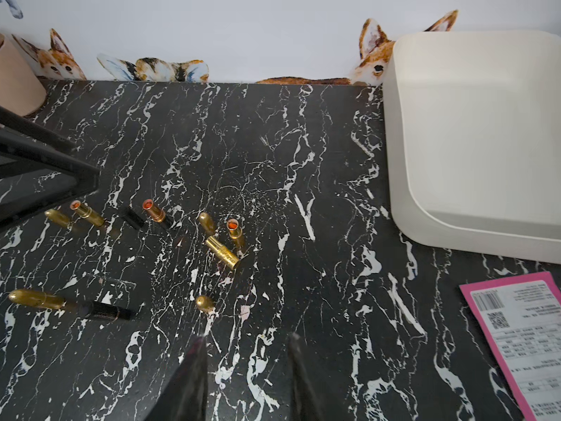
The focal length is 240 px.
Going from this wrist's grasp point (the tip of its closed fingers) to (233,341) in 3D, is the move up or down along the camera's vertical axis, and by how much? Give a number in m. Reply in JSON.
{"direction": "down", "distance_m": 0.109}

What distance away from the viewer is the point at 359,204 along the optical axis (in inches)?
15.51

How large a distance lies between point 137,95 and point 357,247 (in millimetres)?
569

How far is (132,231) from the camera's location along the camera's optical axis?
0.372 m

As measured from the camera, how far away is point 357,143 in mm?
449

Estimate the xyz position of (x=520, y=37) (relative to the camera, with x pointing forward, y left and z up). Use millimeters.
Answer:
(450, -388, 266)

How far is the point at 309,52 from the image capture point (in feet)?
1.637

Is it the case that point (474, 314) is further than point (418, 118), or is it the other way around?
point (418, 118)

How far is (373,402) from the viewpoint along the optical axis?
11.07 inches

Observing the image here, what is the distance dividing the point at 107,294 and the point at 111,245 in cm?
7.6

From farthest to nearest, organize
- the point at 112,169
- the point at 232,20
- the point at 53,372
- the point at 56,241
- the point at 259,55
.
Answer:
the point at 259,55, the point at 232,20, the point at 112,169, the point at 56,241, the point at 53,372

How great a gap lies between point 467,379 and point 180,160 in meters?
0.504

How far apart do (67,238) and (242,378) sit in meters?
0.364

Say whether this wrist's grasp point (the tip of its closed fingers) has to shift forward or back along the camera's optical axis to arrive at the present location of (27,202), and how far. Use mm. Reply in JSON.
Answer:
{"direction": "forward", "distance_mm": 30}

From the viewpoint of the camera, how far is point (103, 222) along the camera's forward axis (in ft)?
1.238

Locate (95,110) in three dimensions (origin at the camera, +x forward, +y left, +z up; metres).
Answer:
(0.506, 0.438, 0.220)

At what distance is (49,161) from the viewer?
0.127 metres

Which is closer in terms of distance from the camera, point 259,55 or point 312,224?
point 312,224

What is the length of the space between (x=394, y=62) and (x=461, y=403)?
0.442 meters

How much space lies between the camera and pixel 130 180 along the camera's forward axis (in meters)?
0.417

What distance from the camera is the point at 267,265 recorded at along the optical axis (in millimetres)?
349

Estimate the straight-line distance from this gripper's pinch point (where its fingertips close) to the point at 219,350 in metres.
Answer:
0.246

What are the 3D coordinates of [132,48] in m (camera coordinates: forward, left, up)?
(0.523, 0.353, 0.359)

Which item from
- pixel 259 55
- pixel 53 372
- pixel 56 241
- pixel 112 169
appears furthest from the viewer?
pixel 259 55

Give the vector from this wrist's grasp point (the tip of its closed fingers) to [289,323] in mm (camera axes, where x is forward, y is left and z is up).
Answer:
(221, -22, -87)

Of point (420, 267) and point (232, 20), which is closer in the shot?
point (420, 267)

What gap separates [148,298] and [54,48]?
26.34 inches
